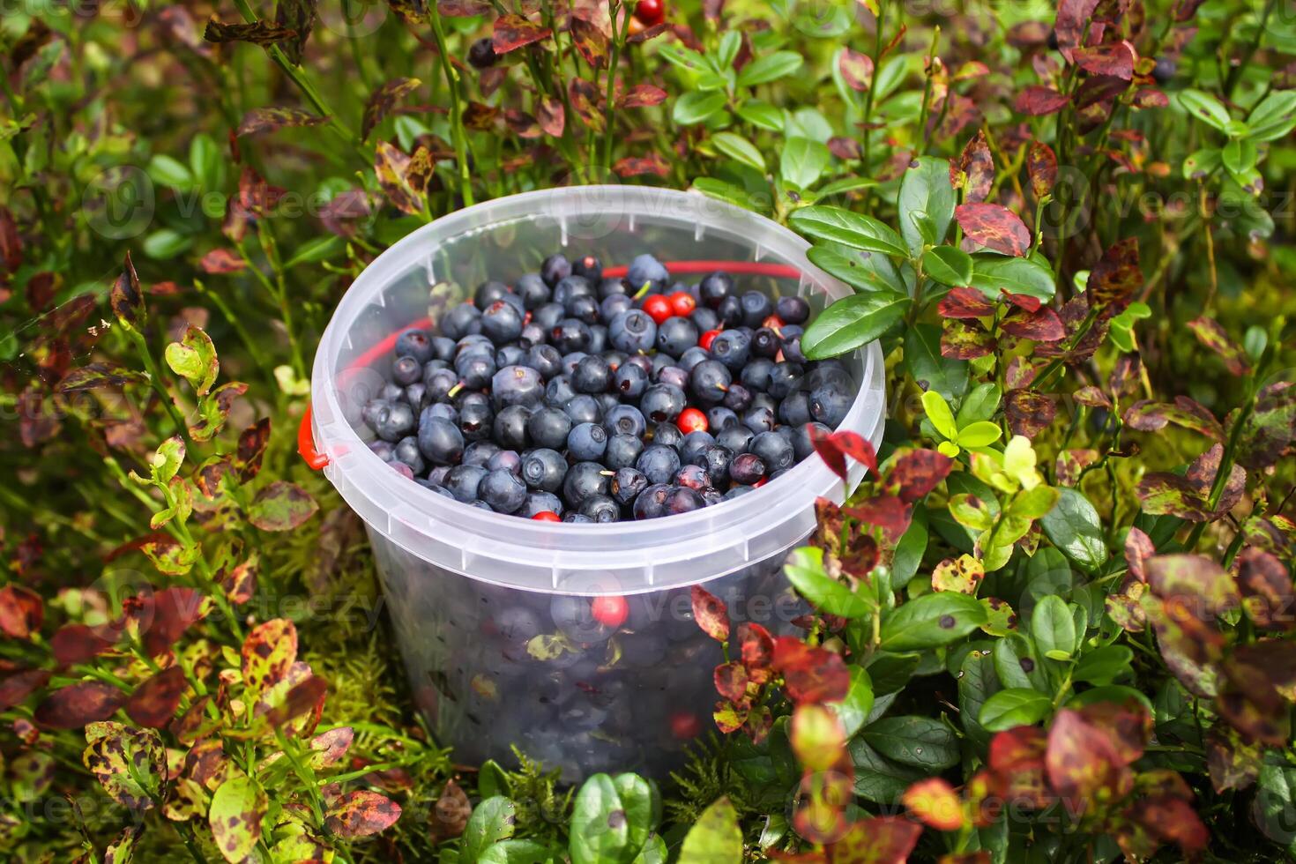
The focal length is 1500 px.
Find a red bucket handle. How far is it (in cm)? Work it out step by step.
Location: (612, 272)
Endpoints: (297, 428), (787, 264)
Span in the image = √((787 - 297)² + (428 - 264)²) = 517 px
True span ≈ 12.6 cm
Distance from the camera = focal length × true span / span in the image = 1500 × 12.6 / 517 = 36.6 cm
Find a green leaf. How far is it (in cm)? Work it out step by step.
Location: (846, 229)
Endpoints: (788, 217), (904, 245)
Span in the image = √((904 - 788)² + (245 - 217)²) = 119 px
True span ≈ 2.5 cm
Distance from the camera = focal length × true span / span in the image = 1500 × 2.5 / 119 = 31.5 cm
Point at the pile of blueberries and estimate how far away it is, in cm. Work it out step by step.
Location: (607, 394)
Endpoints: (366, 410), (852, 378)
Span in the image = √((852 - 366)² + (410 - 378)²) = 487 px
True span ≈ 11.3 cm
Distance from the camera = focal length × true span / span in the image = 1500 × 11.3 / 487 = 34.8 cm
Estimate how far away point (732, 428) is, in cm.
33.9
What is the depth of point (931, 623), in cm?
26.7
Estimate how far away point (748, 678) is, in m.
0.275
